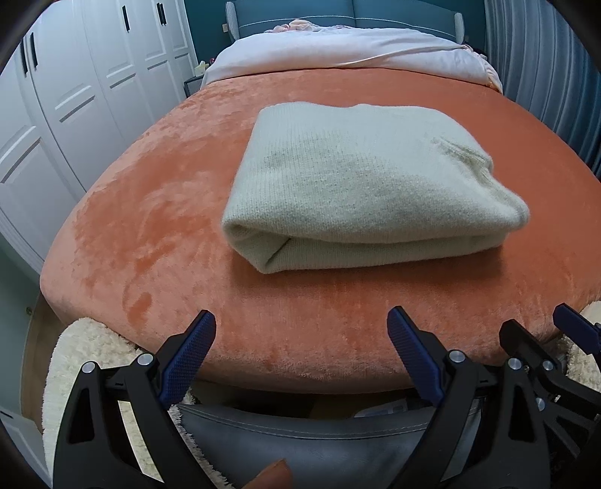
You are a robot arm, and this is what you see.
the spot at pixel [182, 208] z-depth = 238 millimetres
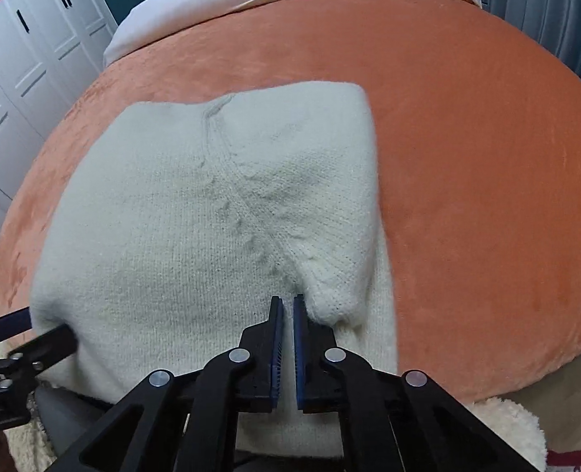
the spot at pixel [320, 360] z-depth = 73 millimetres
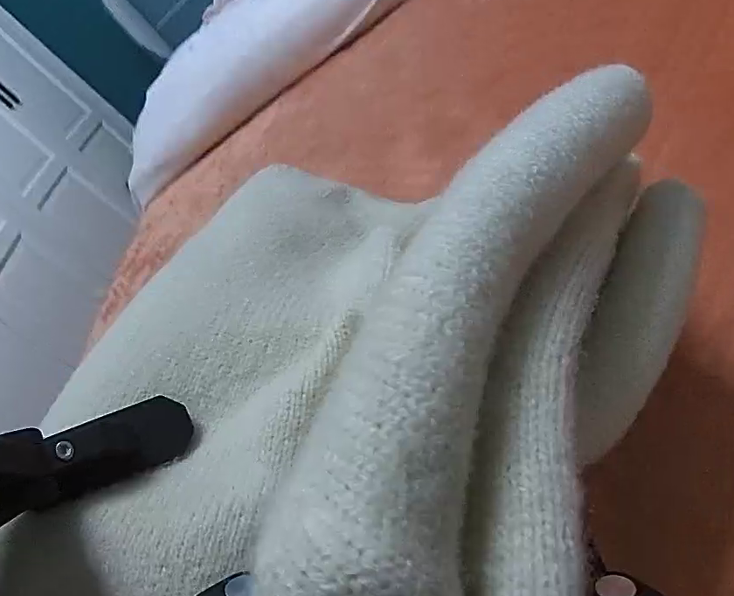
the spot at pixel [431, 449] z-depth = 83 millimetres
